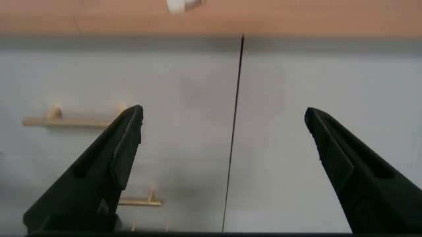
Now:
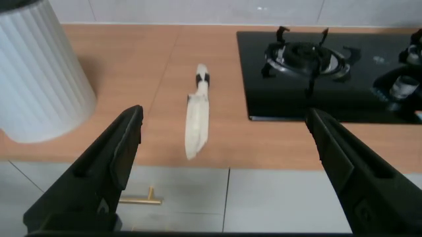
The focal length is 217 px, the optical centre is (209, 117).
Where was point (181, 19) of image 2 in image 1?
out of view
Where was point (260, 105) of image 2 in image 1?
out of view
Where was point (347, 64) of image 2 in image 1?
out of view
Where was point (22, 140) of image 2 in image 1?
out of view
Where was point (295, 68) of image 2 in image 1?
out of view
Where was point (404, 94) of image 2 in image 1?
out of view
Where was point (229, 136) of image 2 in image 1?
out of view
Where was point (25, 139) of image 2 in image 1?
out of view
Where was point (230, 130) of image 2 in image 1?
out of view
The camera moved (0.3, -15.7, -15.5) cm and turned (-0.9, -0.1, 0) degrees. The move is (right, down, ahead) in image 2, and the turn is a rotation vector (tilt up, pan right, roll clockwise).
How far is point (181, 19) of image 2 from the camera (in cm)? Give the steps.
Match in image 1: out of view, so can't triangulate
Depth by eye: about 76.1 cm
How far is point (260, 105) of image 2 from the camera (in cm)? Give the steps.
Match in image 1: out of view, so can't triangulate
Depth by eye: about 41.0 cm
